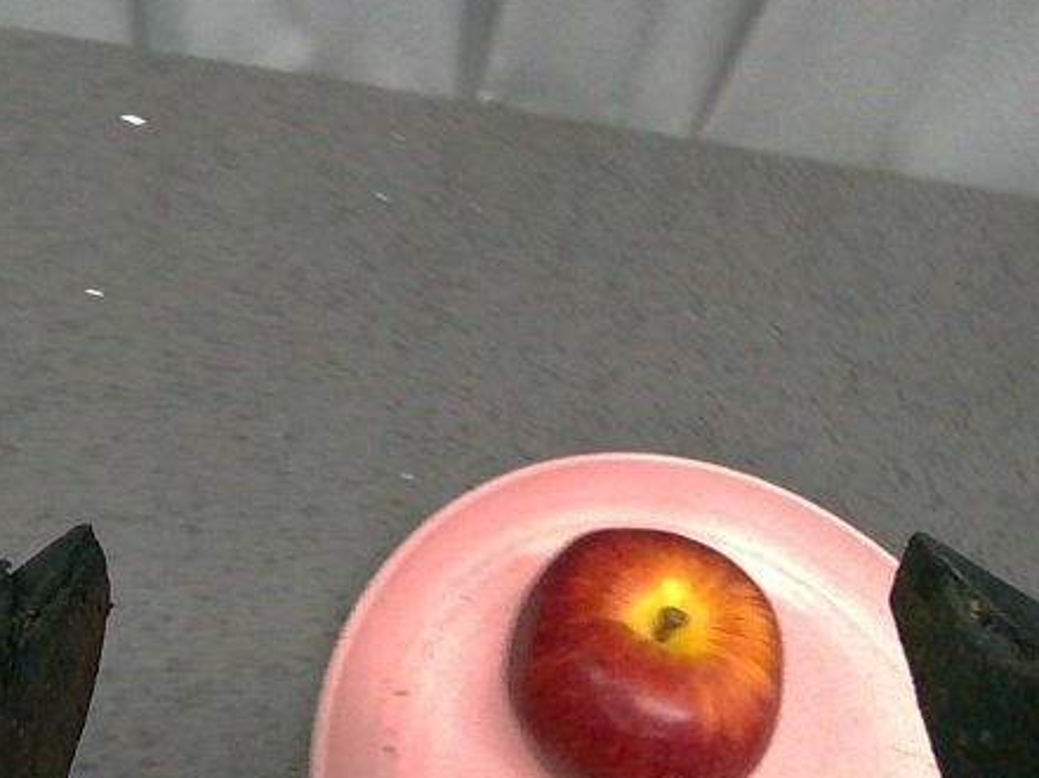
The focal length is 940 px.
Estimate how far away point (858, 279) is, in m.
0.477
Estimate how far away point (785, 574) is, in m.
0.339
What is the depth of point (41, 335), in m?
0.399
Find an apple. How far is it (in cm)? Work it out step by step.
Pixel: (644, 673)
Edge pixels: (513, 629), (777, 717)
Apparent size = sqrt((777 - 513)**2 + (717 - 629)**2) = 278 px
Actual size ~ 7.3 cm
Depth = focal length * actual size / apparent size = 940 * 7.3 / 278 = 24.7 cm
